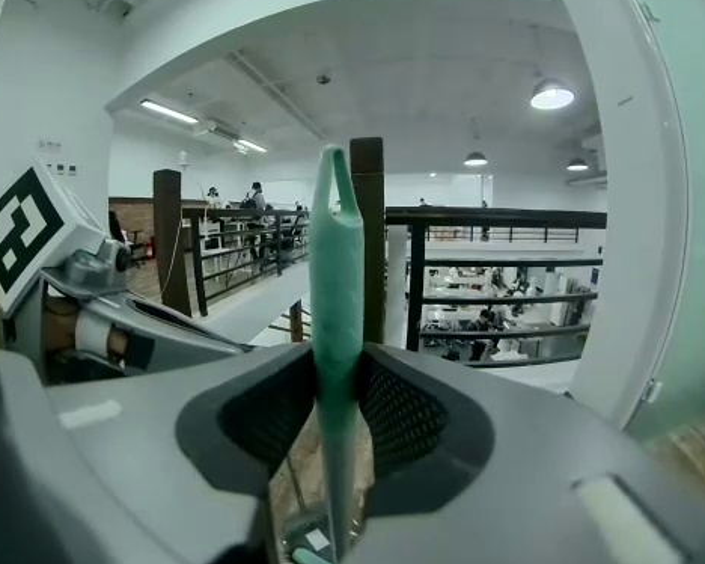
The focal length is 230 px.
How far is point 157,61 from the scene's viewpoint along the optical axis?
881 millimetres

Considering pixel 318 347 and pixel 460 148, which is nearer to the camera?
pixel 318 347

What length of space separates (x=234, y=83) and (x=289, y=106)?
124.7 cm

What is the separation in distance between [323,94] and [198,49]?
328.1 centimetres

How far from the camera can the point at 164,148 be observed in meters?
3.532

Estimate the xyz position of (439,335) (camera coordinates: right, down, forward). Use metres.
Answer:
(0.417, 0.267, 1.093)

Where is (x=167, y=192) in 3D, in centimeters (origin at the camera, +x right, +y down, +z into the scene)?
(-124.9, -54.9, 118.3)

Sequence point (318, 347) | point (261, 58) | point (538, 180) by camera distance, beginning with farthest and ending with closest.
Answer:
point (538, 180)
point (261, 58)
point (318, 347)

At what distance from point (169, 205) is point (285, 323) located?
2.699 metres

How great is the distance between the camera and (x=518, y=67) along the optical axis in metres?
2.080

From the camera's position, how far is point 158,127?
3.203m

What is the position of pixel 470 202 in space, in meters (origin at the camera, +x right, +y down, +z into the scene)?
(3.041, -1.899, 5.206)

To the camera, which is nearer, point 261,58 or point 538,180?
point 261,58

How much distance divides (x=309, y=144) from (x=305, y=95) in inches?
63.35

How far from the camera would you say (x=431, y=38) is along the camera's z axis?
75.29 inches

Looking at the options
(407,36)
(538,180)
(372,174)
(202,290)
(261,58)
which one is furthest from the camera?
(538,180)

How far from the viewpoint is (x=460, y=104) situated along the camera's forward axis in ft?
11.315

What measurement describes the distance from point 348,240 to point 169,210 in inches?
68.65

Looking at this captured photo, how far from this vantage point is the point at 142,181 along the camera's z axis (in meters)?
3.307

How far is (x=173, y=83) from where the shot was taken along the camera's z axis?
2.343m

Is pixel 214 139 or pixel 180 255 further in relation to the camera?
pixel 214 139

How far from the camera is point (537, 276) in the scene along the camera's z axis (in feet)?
18.772

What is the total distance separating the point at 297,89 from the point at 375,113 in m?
1.763
